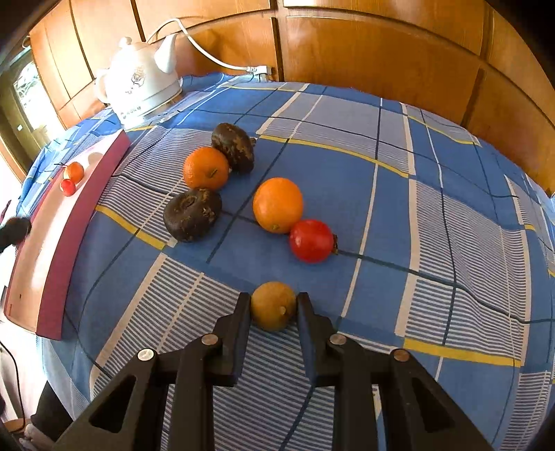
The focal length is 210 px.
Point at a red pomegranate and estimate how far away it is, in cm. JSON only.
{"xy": [311, 241], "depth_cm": 12.3}
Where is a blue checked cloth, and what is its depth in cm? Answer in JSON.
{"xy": [434, 226], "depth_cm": 14.2}
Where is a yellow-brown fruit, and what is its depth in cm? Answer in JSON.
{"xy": [273, 305], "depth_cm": 10.6}
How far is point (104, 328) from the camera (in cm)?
11.4
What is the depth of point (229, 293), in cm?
12.9
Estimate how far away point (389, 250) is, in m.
0.135
